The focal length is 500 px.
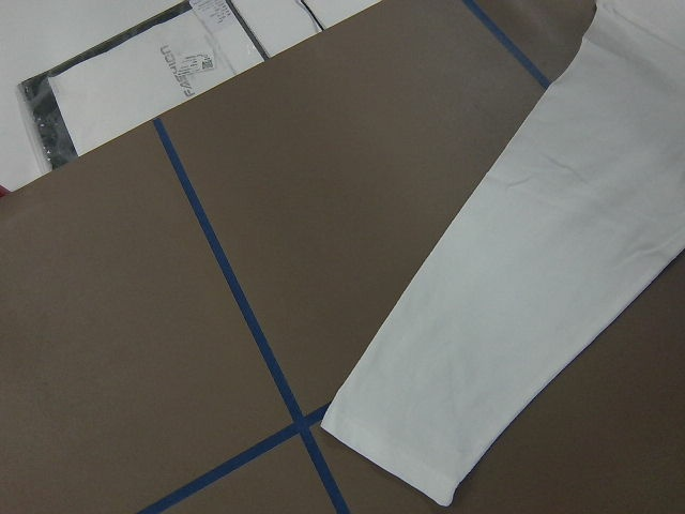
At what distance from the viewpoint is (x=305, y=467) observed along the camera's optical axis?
437 millimetres

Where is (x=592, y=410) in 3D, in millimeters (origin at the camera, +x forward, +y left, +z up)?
(424, -213, -129)

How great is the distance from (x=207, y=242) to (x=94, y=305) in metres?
0.13

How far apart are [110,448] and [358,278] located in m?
0.28

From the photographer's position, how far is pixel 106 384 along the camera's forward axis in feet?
1.59

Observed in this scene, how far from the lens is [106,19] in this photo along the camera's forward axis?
0.81 m

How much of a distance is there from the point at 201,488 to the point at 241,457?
1.70 inches

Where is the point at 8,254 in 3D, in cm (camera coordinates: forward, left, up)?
(55.2, 37.3, 0.6)

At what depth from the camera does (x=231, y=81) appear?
601mm

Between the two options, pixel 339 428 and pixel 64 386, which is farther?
pixel 64 386

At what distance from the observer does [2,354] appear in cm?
51.0

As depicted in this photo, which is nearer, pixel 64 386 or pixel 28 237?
pixel 64 386

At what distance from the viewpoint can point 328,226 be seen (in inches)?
20.36

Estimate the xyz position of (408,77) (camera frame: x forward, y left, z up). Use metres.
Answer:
(0.572, -0.075, 0.209)

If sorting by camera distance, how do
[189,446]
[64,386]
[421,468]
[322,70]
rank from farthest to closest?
[322,70] > [64,386] > [189,446] > [421,468]

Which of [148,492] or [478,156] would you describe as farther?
[478,156]

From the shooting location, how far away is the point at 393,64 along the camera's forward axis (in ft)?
1.91

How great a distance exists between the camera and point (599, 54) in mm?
552

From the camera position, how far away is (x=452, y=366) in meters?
0.45

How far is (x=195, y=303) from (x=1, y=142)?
488mm

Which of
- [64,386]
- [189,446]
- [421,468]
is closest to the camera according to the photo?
[421,468]

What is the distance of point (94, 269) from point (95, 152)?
0.496 feet

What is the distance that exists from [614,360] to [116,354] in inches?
18.42
